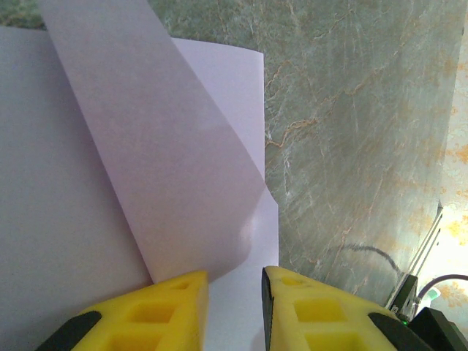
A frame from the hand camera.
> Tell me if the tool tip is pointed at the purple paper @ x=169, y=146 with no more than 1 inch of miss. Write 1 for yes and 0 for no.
0
